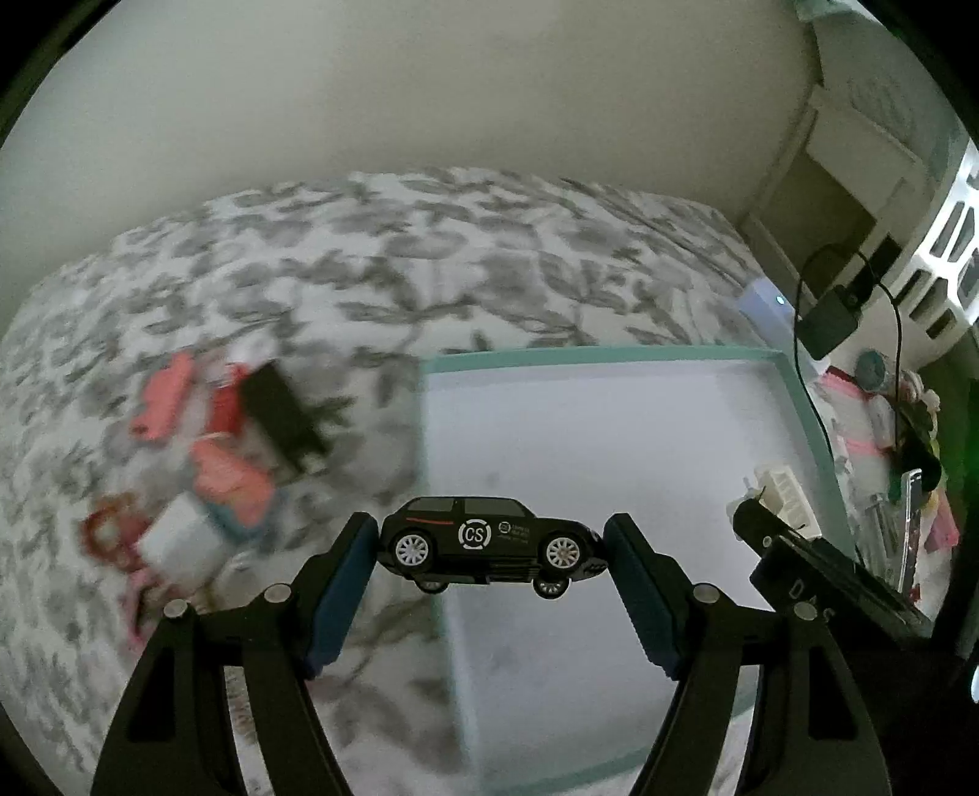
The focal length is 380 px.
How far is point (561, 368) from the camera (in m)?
0.224
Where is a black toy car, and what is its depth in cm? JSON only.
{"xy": [436, 542], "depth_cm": 9.7}
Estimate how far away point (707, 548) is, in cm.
19.1
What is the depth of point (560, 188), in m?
0.351
